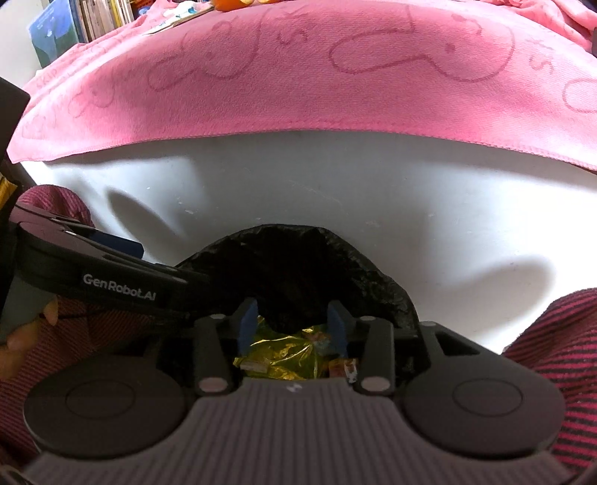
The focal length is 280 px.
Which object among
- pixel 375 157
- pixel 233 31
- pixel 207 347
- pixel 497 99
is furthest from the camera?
pixel 375 157

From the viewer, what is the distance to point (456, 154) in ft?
0.635

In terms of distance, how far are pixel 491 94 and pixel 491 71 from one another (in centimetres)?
1.3

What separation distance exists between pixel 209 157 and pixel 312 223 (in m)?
0.136

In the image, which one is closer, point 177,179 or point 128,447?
point 128,447

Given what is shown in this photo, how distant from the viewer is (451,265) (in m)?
0.294

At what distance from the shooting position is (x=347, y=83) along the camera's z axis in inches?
5.23

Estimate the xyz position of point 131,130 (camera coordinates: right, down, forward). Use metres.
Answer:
(-0.147, -0.097, 0.204)

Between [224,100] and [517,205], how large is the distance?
0.873 feet

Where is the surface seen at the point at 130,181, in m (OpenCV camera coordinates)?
(-0.252, -0.088, 0.366)

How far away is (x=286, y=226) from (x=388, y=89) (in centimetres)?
22.0

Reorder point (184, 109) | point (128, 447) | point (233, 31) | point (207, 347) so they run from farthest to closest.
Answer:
point (184, 109)
point (233, 31)
point (207, 347)
point (128, 447)

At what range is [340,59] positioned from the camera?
0.124 meters

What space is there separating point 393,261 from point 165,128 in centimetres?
28.2

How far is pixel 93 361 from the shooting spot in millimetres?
54

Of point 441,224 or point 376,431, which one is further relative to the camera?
point 441,224

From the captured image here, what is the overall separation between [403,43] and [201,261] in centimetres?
31.8

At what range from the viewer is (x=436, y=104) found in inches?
4.84

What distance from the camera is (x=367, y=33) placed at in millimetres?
108

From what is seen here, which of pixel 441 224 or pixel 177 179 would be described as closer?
pixel 441 224

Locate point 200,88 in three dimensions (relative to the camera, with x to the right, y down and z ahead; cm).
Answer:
(-6.4, -10.1, 16.1)

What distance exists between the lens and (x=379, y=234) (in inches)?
11.64

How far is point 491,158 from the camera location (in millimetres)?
181
